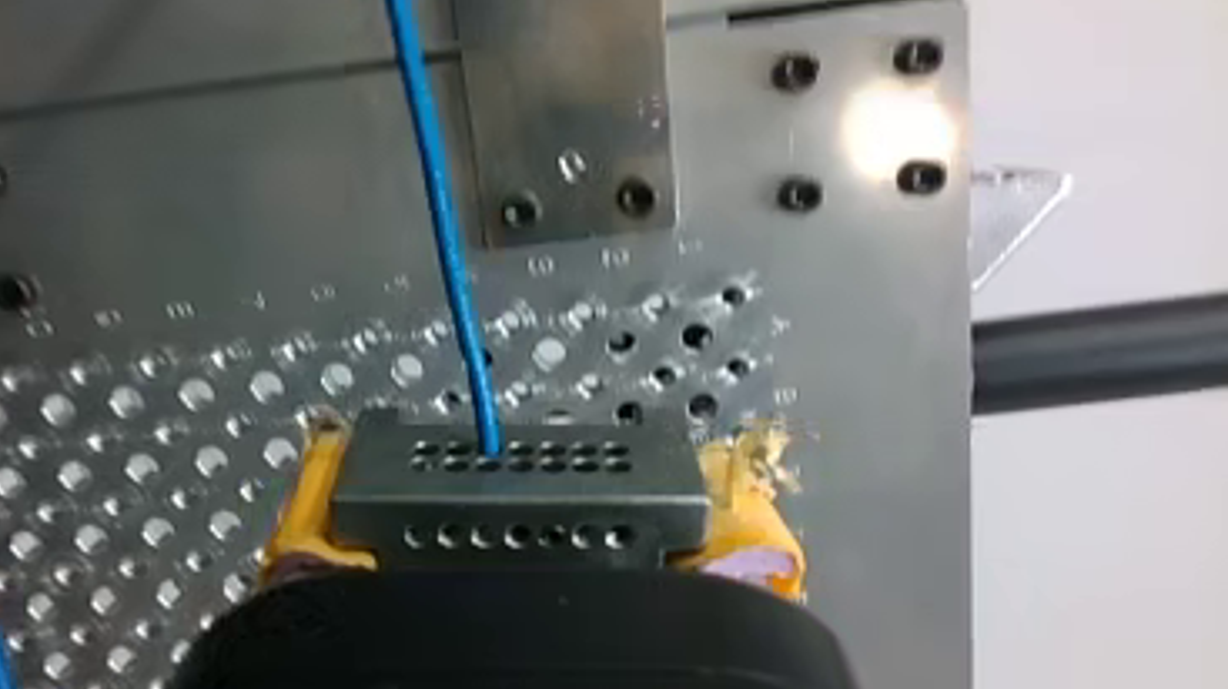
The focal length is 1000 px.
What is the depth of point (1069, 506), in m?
0.319
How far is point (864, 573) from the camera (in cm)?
29.2
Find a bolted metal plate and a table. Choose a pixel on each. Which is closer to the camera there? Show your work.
Bolted metal plate: pixel (563, 98), depth ≈ 25.6 cm
Table: pixel (61, 433), depth ≈ 28.9 cm
Comparison: 25.6 < 28.9
Closer: bolted metal plate
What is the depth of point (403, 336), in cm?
27.8
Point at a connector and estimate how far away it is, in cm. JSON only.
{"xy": [510, 496], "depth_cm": 11.4}
